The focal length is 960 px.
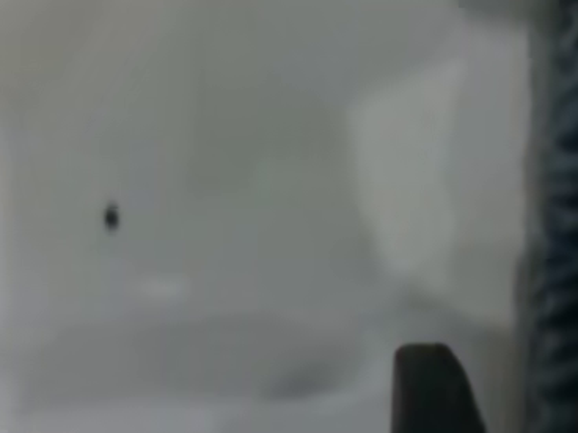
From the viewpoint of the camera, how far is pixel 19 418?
0.126 m

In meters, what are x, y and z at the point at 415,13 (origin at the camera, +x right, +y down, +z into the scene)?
(0.018, -0.029, 0.135)

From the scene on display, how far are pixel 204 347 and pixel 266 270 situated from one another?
0.013m

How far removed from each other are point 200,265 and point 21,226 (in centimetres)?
2.4

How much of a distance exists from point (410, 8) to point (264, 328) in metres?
0.049

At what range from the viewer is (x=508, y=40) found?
13.9cm

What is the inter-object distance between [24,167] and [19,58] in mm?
14

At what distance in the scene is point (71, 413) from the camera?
127 mm

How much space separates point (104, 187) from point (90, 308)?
16 millimetres

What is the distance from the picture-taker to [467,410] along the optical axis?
108mm

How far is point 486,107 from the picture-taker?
0.138 m

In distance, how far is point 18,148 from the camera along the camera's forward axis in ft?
0.409

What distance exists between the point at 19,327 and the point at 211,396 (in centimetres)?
2.7

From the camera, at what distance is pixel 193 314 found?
0.426 feet

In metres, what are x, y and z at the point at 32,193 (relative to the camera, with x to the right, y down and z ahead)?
(-0.034, -0.003, 0.125)

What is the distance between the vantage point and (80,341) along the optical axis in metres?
0.127

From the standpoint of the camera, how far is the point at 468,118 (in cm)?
13.8

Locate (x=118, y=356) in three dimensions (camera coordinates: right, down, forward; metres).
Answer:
(-0.023, 0.019, 0.128)
